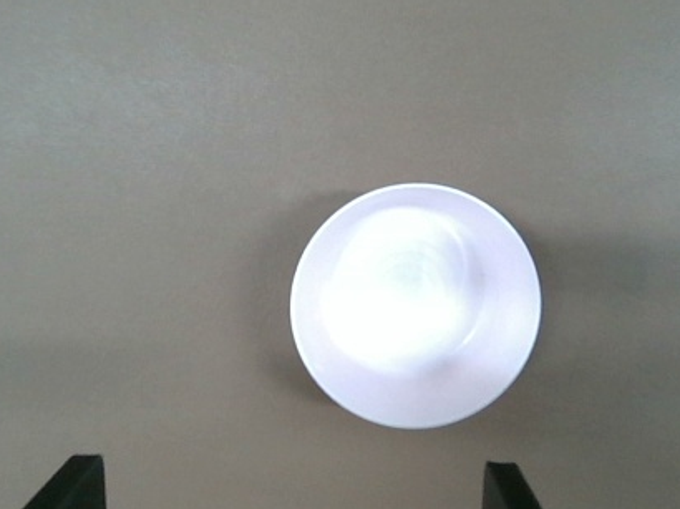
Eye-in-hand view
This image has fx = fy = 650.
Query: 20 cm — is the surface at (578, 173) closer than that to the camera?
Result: No
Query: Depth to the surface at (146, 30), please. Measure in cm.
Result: 33.1 cm
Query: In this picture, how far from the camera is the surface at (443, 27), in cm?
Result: 33.3 cm
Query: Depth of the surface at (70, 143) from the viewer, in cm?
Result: 33.9 cm
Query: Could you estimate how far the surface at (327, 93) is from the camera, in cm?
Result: 33.7 cm
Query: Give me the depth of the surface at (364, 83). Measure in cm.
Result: 33.6 cm
